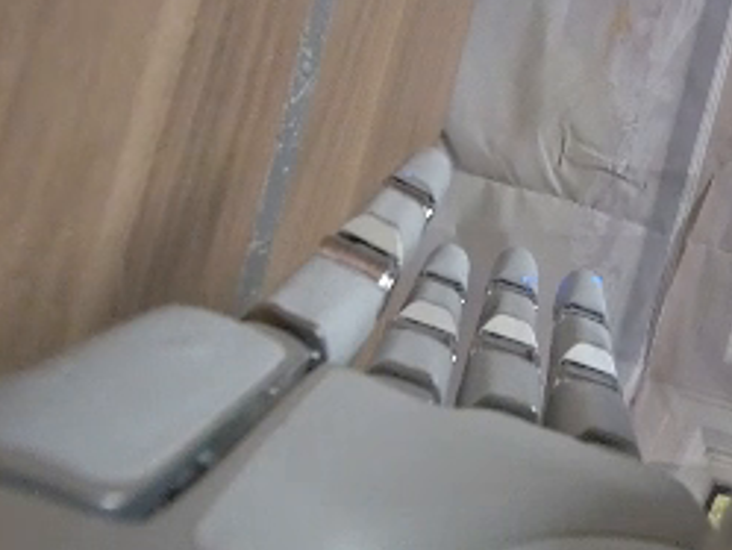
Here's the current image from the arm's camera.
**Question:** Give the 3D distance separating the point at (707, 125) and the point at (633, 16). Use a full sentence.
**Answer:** As the crow flies, the point at (707, 125) to the point at (633, 16) is 98 mm.

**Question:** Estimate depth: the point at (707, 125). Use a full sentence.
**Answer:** The point at (707, 125) appears at a camera distance of 449 mm.

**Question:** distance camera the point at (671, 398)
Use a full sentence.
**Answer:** The distance from the camera to the point at (671, 398) is 455 mm.

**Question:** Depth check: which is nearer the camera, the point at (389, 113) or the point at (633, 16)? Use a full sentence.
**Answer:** In this photo, of the point at (389, 113) and the point at (633, 16), the one closer to the camera is the point at (389, 113).

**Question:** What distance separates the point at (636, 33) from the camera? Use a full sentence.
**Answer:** Measured from the camera, the point at (636, 33) is 468 mm away.

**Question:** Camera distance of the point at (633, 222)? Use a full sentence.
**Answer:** The distance from the camera to the point at (633, 222) is 466 mm.

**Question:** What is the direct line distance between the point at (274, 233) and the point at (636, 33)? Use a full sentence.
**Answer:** The straight-line distance between the point at (274, 233) and the point at (636, 33) is 348 mm.

